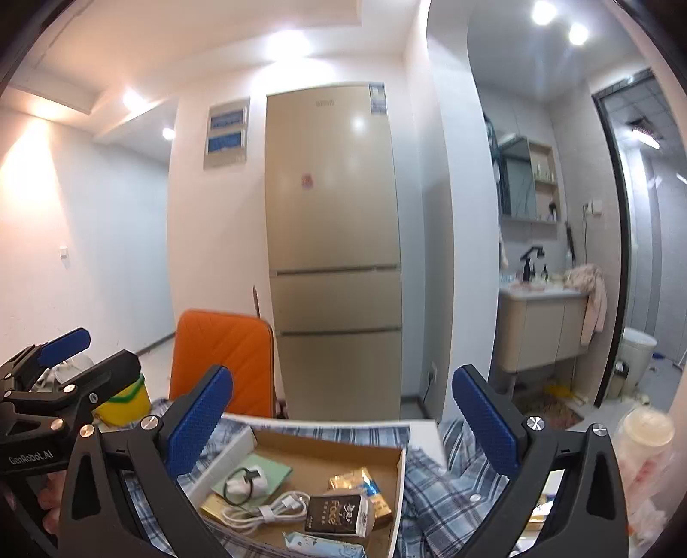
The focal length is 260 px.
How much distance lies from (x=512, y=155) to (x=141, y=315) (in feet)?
12.66

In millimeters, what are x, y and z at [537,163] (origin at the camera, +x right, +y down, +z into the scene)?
(1360, -885, 1317)

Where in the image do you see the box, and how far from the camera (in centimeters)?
[399,480], 26.1 centimeters

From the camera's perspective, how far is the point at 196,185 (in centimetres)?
144.9

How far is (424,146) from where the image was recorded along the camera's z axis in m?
1.27

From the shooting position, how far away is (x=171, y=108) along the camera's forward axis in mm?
1480

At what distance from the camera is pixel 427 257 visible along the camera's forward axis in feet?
4.70

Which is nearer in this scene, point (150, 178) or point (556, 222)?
point (556, 222)

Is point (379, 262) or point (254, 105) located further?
point (254, 105)

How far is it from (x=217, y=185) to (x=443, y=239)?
1367 mm

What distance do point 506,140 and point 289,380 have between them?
1956 mm

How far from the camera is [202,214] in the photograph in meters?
1.48

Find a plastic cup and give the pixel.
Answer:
(644, 432)

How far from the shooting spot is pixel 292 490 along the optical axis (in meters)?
0.27

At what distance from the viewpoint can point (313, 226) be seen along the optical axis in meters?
0.98

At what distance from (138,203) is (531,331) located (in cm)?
377.2

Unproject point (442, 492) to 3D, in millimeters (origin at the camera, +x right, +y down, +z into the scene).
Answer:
(118, 242, 229)

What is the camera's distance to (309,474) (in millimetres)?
302

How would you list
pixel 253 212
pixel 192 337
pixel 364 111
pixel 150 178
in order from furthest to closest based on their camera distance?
pixel 150 178
pixel 253 212
pixel 364 111
pixel 192 337
